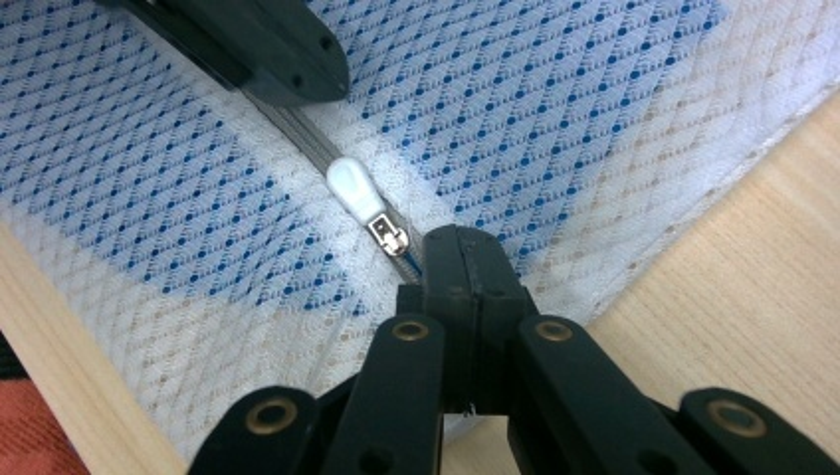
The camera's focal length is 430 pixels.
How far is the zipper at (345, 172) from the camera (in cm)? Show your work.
Physical span ≈ 1.0 cm
Edges: (329, 186), (358, 162)
Span in the image = √((358 - 329)² + (186 - 162)²) = 38 px
Depth = focal length · physical span / span in the image = 430 · 1.0 / 38 = 11.3 cm
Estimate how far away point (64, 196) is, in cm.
13.1
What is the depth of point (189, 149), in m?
0.129
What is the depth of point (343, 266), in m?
0.117
